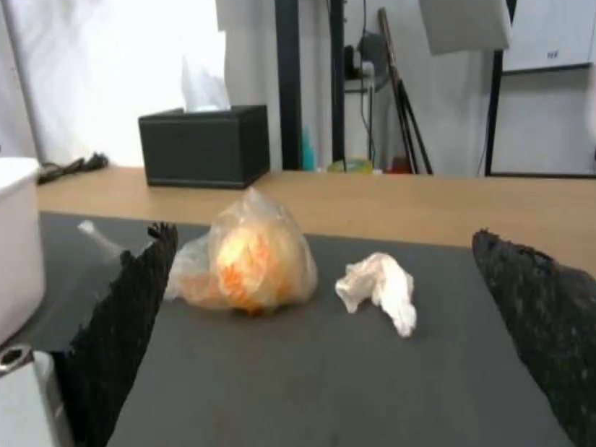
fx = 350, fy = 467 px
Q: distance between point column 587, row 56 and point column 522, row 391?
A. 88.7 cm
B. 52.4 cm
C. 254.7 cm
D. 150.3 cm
C

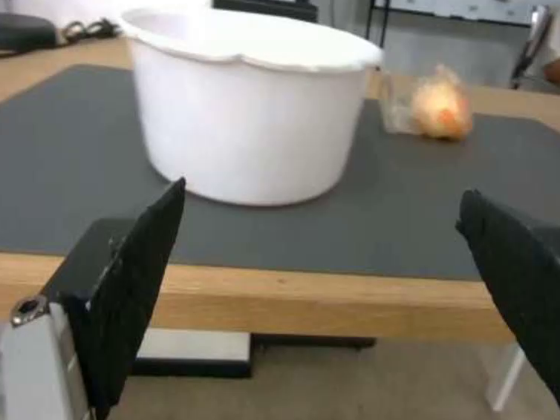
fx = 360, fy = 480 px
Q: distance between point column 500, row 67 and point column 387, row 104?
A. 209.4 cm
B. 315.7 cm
B

